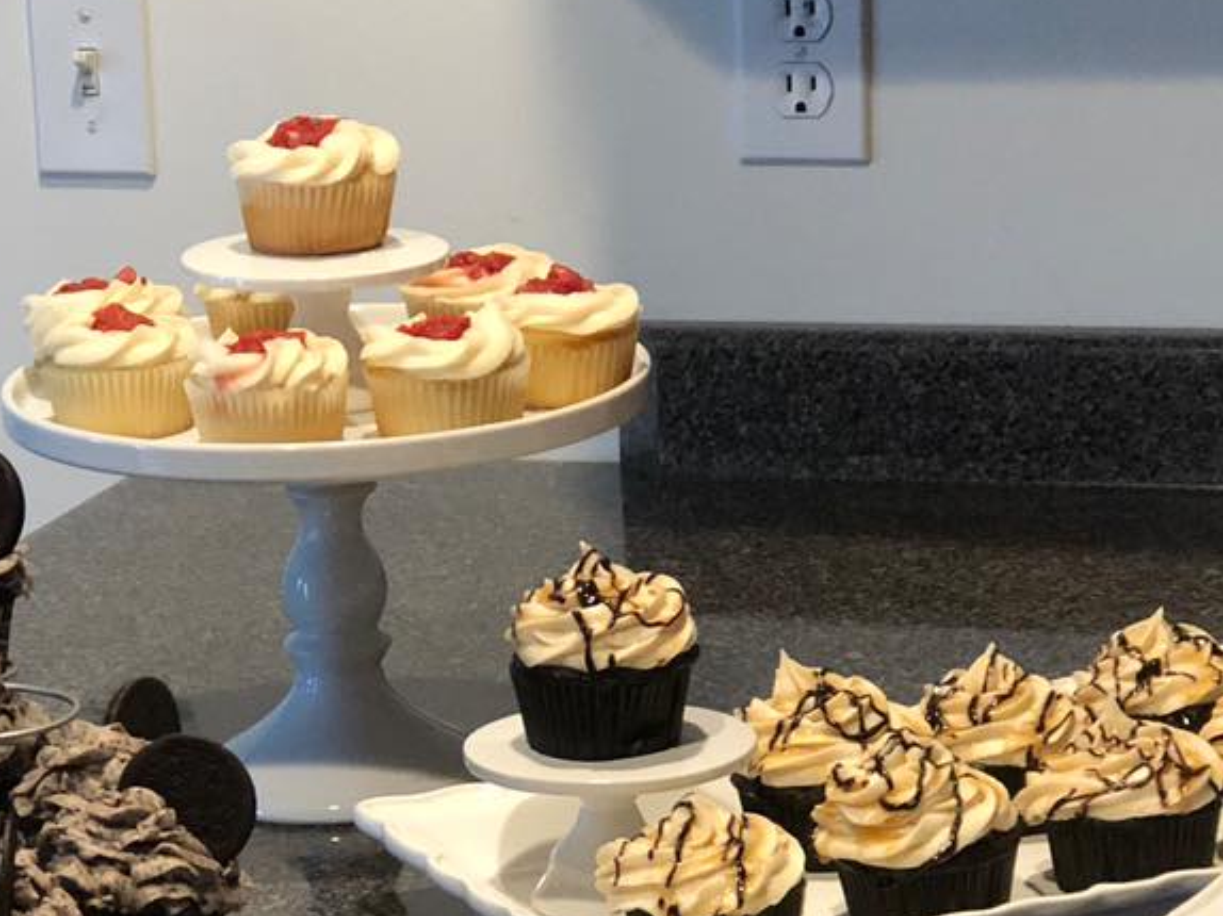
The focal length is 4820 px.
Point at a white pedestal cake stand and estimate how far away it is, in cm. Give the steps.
Pixel: (329, 548)
Edge pixels: (303, 260), (348, 816)
Size in the image = √((348 - 303)² + (816 - 260)²) = 558 px
Physical size ≈ 21.7 cm
Depth = focal length × physical size / size in the image = 4820 × 21.7 / 558 = 187.4 cm
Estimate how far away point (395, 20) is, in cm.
223.1
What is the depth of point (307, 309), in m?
1.902
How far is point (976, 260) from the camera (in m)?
2.190
